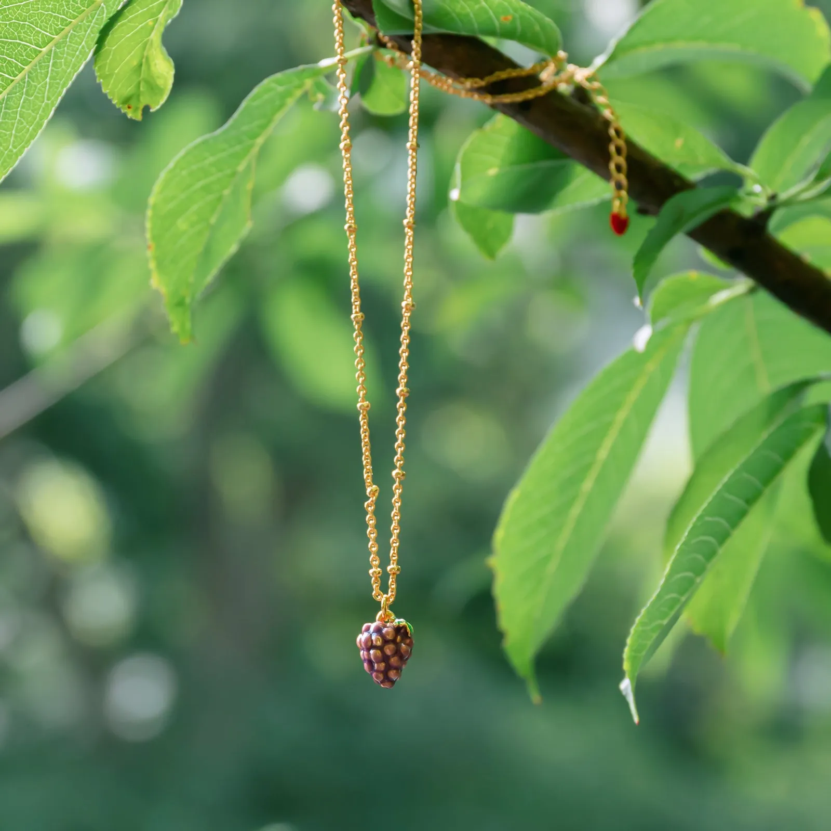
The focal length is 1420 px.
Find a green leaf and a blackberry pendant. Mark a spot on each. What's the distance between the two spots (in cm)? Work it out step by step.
Green leaf: at (574, 495), depth ≈ 28.3 cm
Blackberry pendant: at (386, 650), depth ≈ 25.3 cm
Offset in the image plane ≈ 4.5 cm
Depth offset = 28.3 − 25.3 = 3.0 cm
Straight-line distance = √(offset in the image plane² + depth offset²) = √(4.5² + 3.0²) = 5.4 cm
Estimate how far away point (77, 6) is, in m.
0.212
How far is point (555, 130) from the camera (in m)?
0.238
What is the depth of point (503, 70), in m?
0.230
